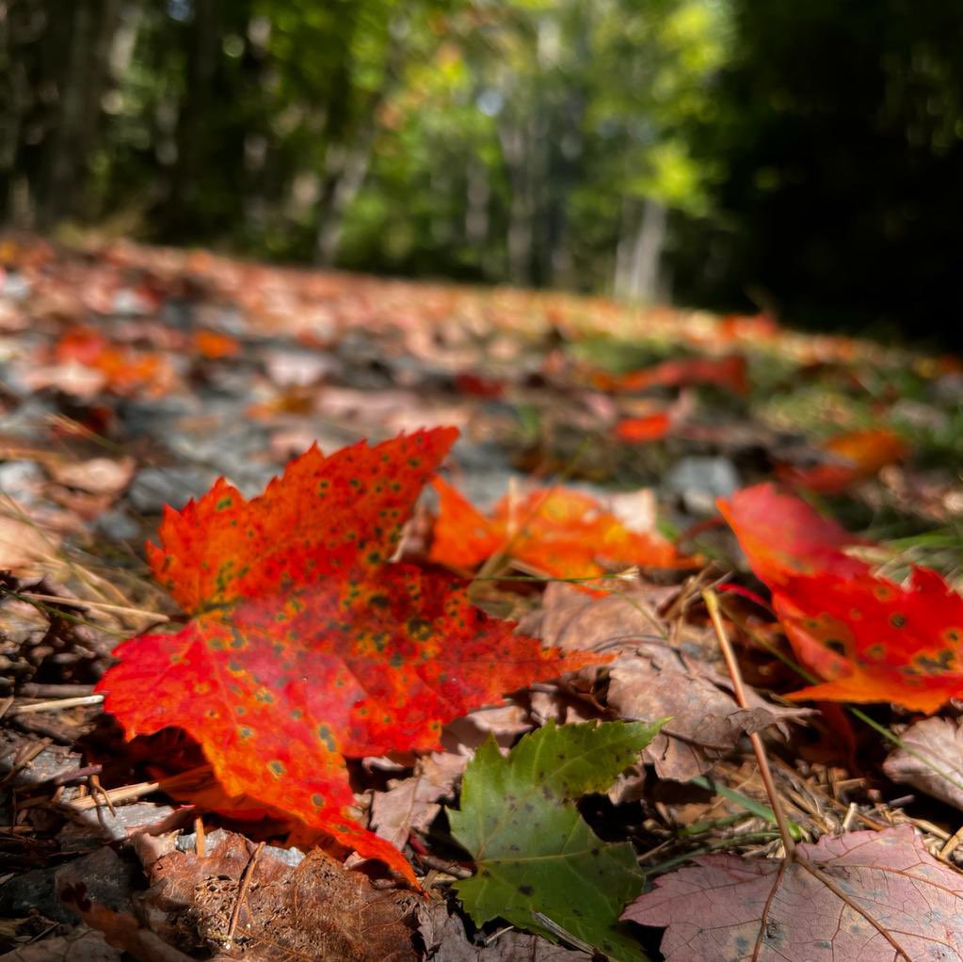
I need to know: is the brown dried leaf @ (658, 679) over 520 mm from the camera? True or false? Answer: False.
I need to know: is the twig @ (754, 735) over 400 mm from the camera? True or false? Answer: False.
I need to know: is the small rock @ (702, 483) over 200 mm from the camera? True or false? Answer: True.
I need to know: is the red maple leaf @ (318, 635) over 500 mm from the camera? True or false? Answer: False.
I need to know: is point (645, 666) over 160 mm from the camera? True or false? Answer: True.
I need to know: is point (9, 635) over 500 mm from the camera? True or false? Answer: False.
